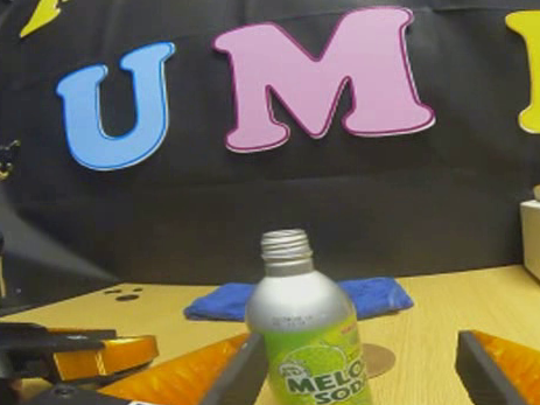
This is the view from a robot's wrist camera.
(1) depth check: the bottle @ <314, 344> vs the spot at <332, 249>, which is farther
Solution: spot at <332, 249>
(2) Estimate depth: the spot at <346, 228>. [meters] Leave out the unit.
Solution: 0.678
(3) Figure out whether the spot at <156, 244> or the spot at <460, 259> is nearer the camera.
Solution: spot at <460, 259>
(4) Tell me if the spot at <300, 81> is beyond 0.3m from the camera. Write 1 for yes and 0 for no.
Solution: 1
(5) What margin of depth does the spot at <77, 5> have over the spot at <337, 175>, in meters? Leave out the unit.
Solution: 0.125
